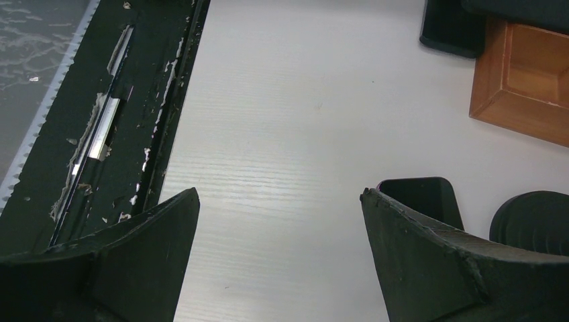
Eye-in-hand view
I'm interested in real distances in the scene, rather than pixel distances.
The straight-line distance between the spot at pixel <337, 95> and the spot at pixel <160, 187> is 20.4 centimetres.
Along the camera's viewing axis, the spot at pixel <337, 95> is 31.4 centimetres out.
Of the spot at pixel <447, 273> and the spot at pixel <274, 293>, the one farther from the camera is the spot at pixel <274, 293>.
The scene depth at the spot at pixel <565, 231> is 24.5 centimetres.
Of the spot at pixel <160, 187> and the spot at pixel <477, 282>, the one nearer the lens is the spot at pixel <477, 282>.
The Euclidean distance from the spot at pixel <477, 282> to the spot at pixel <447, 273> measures 1.2 centimetres.
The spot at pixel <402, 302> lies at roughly 10.2 centimetres from the camera.
